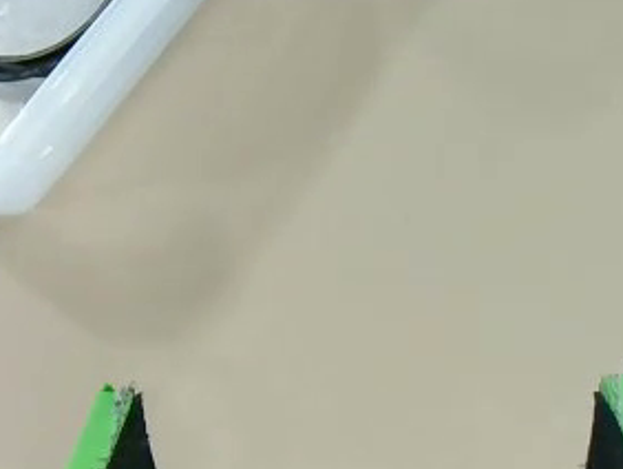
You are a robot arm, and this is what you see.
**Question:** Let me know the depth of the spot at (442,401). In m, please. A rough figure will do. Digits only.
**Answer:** 0.41

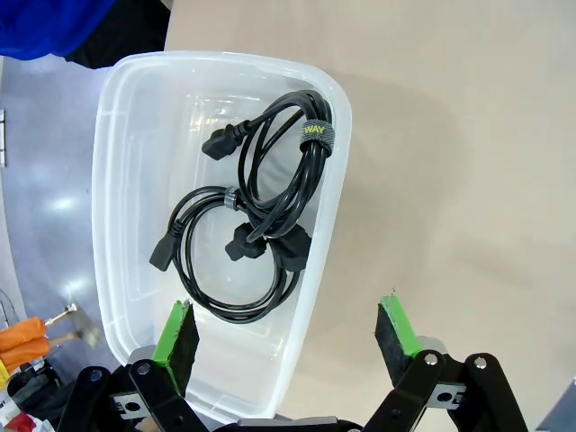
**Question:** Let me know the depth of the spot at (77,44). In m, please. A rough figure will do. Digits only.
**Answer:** 0.41

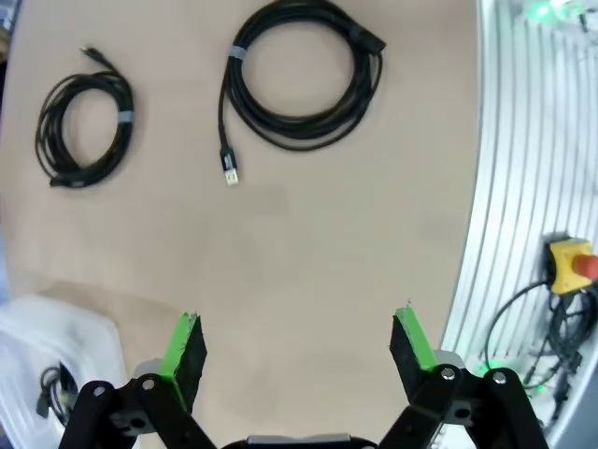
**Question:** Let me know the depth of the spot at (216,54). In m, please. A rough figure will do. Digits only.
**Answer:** 0.30

